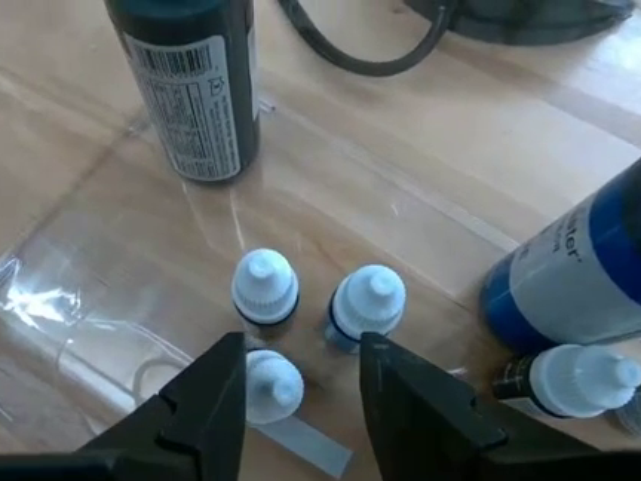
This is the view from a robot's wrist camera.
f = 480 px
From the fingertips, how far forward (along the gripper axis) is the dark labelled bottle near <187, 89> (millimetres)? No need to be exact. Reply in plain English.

Moving straight along its axis, the tool tip reaches the level of the dark labelled bottle near <187, 89> after 36 mm.

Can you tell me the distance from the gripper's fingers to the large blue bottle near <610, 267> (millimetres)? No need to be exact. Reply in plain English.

The gap from the gripper tips to the large blue bottle near <610, 267> is around 65 mm.

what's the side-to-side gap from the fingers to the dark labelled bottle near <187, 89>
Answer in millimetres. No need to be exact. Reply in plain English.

The sideways correction needed to align the end effector with the dark labelled bottle near <187, 89> is 30 mm left.

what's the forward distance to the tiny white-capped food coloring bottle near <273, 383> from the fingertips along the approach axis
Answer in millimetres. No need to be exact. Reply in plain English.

The forward offset of the tiny white-capped food coloring bottle near <273, 383> from the gripper's fingertips along the approach axis is 7 mm.

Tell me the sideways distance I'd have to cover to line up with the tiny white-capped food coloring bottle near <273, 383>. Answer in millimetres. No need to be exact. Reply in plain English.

Centering the tool tip on the tiny white-capped food coloring bottle near <273, 383> calls for a sideways translation of 7 mm left.

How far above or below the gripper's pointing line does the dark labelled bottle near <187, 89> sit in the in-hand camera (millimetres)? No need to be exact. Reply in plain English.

For the arm to point straight at the dark labelled bottle near <187, 89>, its up/down shift in the gripper's own frame is 55 mm up.

